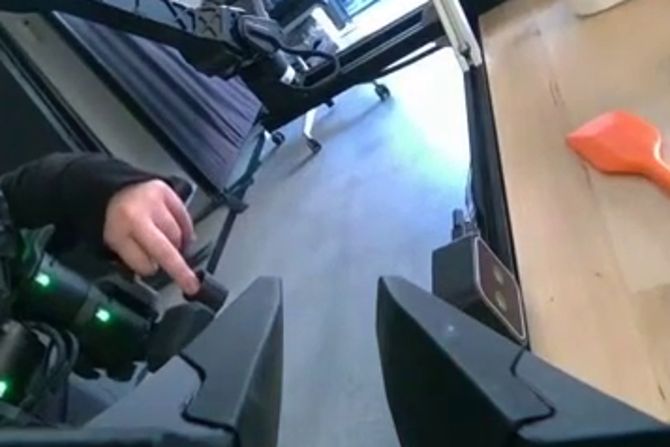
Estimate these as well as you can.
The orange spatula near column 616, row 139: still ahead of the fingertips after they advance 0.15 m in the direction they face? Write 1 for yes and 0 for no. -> 1
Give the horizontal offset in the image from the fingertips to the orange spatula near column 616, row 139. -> right 0.192 m
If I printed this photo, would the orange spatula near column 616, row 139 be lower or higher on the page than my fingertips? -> higher
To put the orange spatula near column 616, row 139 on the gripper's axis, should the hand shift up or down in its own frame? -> down
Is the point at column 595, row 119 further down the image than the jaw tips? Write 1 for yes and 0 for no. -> 0
